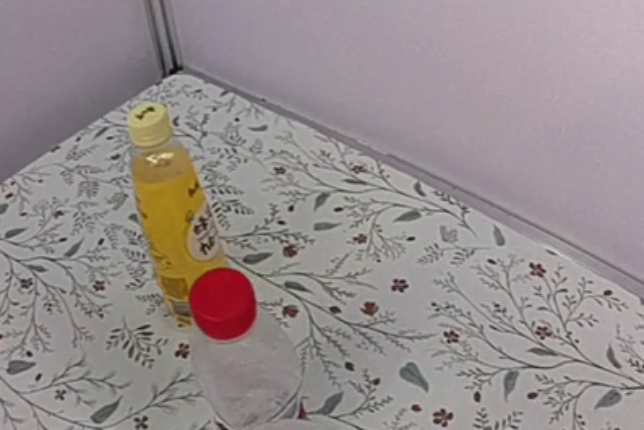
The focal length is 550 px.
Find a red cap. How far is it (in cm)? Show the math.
Position in the image: (223, 297)
Endpoints: (223, 268), (223, 339)
Span in the image = 339 - 268 = 71 px
Real span ~ 3.4 cm
Depth = focal length * real span / span in the image = 550 * 3.4 / 71 = 26.3 cm
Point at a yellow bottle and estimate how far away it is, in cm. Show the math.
Position in the image: (179, 224)
Endpoints: (141, 221), (204, 201)
Span in the image = sqrt((204 - 141)**2 + (221 - 201)**2) = 66 px
Real span ~ 5.1 cm
Depth = focal length * real span / span in the image = 550 * 5.1 / 66 = 42.5 cm
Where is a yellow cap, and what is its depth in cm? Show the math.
Position in the image: (150, 119)
Endpoints: (128, 124), (169, 124)
Span in the image = 169 - 128 = 41 px
Real span ~ 2.8 cm
Depth = focal length * real span / span in the image = 550 * 2.8 / 41 = 37.6 cm
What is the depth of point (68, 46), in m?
0.74
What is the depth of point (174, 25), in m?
0.83
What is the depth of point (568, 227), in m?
0.55
